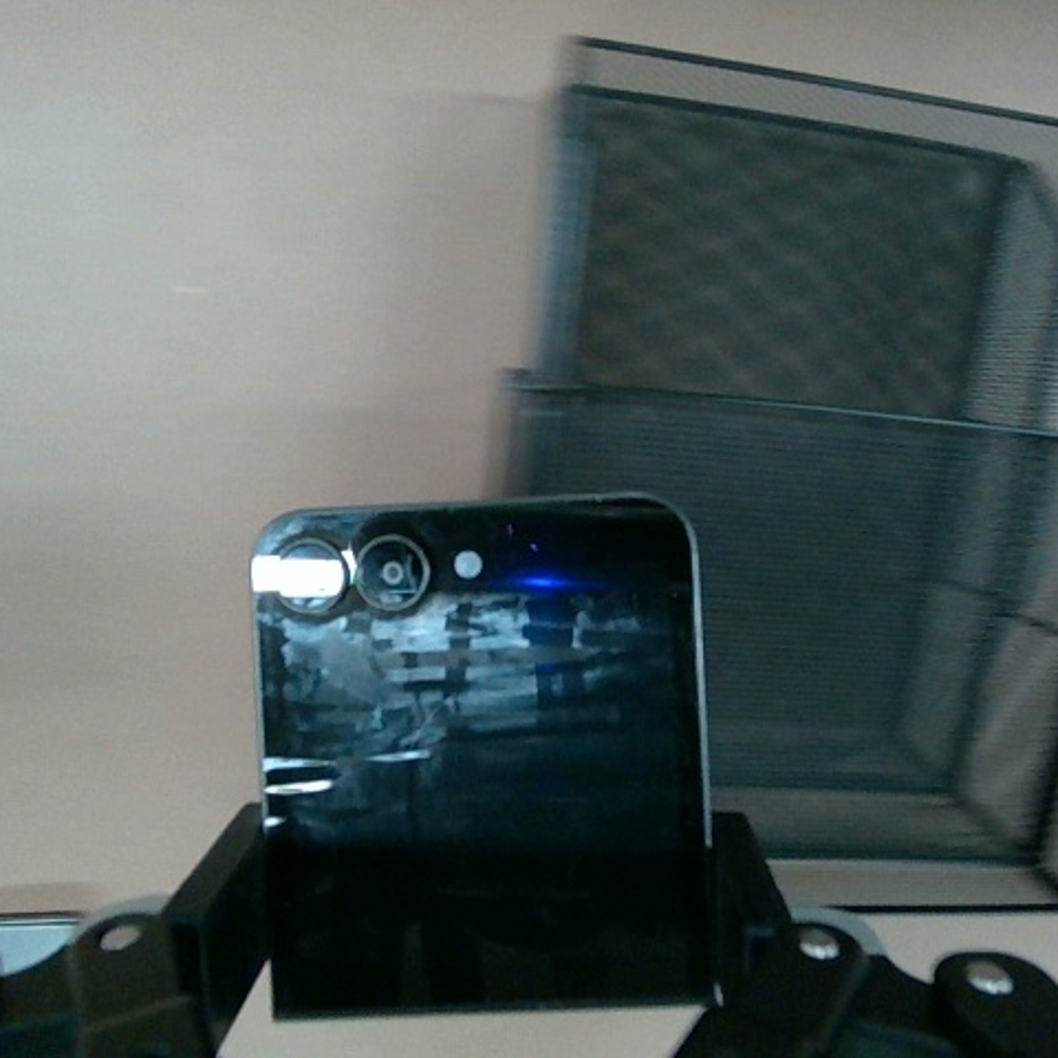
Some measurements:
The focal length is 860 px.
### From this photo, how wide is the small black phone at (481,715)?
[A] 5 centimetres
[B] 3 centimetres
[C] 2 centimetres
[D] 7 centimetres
D

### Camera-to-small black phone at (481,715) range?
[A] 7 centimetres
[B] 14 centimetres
B

